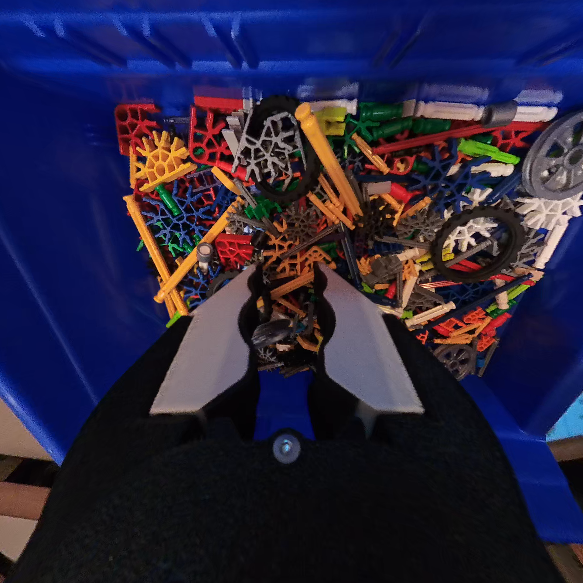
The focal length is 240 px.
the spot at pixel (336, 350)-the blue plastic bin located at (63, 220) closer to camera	the spot at pixel (336, 350)
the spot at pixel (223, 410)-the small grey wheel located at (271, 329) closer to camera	the spot at pixel (223, 410)
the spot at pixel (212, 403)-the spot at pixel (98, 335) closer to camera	the spot at pixel (212, 403)
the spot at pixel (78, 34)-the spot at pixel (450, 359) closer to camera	the spot at pixel (78, 34)
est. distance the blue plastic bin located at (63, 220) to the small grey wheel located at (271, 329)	12.3 centimetres
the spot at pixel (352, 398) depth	6.5 centimetres
